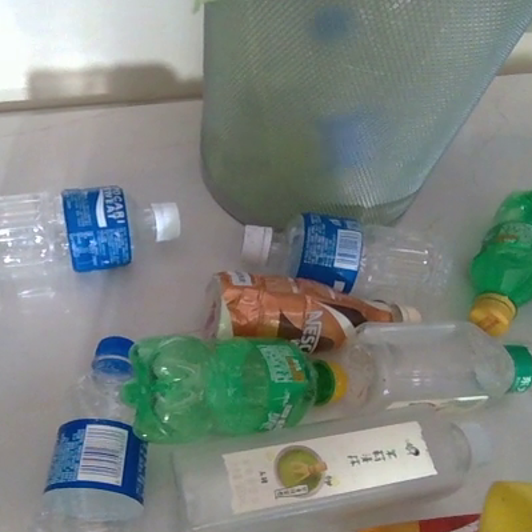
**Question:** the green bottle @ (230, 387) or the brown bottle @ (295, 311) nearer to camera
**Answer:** The green bottle is in front.

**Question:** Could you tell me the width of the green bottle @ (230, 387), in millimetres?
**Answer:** Approximately 55 millimetres.

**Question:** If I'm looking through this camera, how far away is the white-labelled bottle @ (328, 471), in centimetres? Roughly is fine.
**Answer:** Estimated at 30 centimetres.

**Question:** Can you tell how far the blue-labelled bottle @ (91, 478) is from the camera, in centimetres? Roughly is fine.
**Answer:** The depth is 28 centimetres.

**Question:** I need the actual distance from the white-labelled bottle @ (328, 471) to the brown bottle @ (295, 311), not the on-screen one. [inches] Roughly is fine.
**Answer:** Approximately 4 inches.

